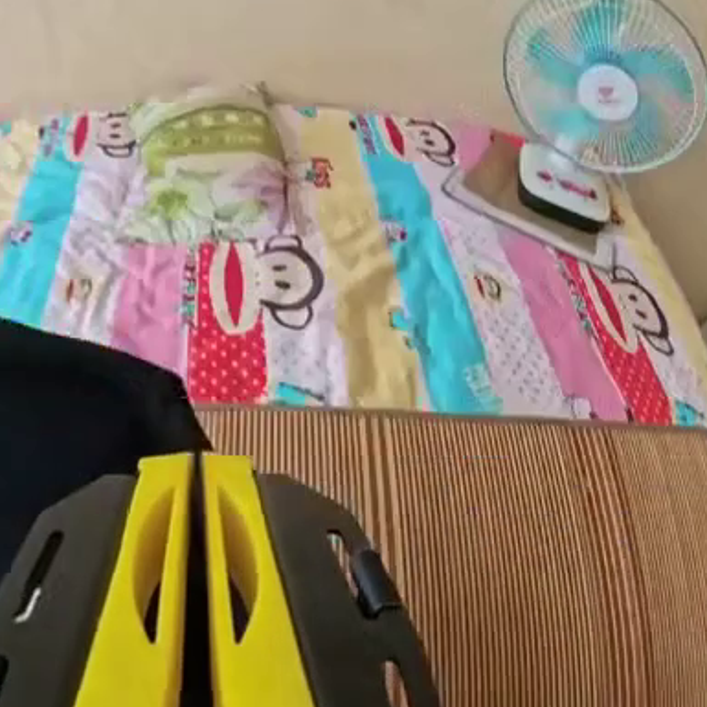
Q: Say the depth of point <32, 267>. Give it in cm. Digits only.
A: 91.9
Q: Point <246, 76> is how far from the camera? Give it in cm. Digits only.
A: 133.5
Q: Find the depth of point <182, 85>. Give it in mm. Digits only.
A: 1310
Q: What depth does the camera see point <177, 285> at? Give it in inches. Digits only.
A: 37.1
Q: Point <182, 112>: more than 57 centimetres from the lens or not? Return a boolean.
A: true
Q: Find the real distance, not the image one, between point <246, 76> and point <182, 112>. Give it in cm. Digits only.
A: 23.8
